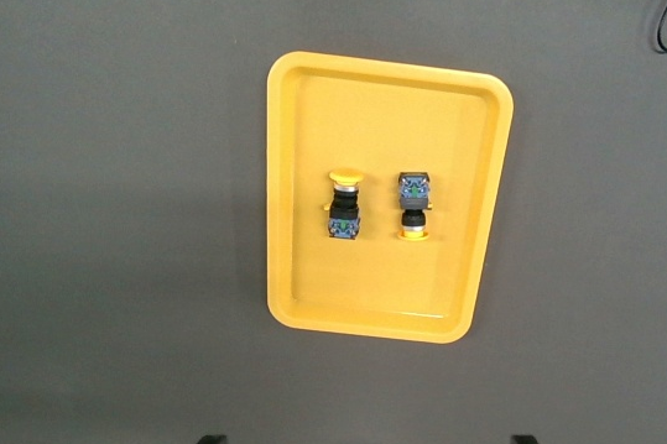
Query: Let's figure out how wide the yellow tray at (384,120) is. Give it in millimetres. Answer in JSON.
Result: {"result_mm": 265}
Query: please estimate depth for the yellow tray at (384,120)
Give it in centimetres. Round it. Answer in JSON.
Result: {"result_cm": 55}
